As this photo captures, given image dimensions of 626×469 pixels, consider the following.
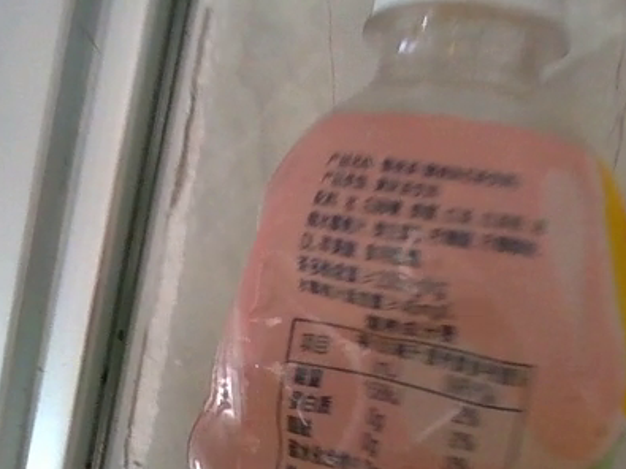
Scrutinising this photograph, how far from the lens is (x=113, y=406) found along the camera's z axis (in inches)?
5.56

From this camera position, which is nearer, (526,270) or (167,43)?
(526,270)

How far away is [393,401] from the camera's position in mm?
73

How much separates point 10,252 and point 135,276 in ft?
0.09

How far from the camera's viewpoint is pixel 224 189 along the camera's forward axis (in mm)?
140

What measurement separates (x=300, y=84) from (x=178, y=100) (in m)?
0.03

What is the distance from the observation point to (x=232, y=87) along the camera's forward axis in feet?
0.46

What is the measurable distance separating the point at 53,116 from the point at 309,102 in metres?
0.06

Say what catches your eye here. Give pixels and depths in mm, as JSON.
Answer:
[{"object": "pink bottle", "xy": [428, 387], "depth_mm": 73}]

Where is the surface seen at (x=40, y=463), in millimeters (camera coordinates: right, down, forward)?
(-64, 54, 142)

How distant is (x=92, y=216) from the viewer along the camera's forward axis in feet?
0.45

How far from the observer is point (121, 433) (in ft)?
0.46

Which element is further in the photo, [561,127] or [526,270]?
[561,127]

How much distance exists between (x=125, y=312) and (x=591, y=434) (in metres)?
0.10

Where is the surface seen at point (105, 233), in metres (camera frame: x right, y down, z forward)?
(-0.045, 0.000, 0.138)

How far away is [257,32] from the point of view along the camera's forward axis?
0.457 feet

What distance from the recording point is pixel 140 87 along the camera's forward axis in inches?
5.44
